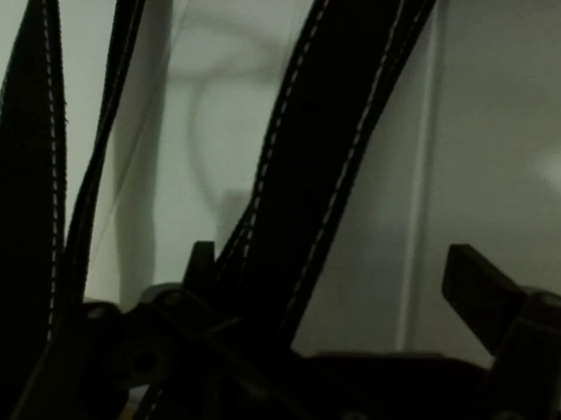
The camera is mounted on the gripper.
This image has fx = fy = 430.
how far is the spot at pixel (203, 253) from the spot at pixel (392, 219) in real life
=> About 11.3 cm
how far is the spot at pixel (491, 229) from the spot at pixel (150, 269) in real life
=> About 17.2 cm
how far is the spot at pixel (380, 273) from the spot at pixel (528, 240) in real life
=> About 6.6 cm
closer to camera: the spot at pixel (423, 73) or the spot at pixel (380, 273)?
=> The spot at pixel (380, 273)
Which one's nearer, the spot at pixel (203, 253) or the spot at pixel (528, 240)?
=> The spot at pixel (203, 253)
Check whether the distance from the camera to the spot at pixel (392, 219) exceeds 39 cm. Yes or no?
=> No
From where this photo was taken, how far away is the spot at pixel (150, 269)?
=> About 23.1 cm
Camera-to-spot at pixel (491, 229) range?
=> About 20.8 cm
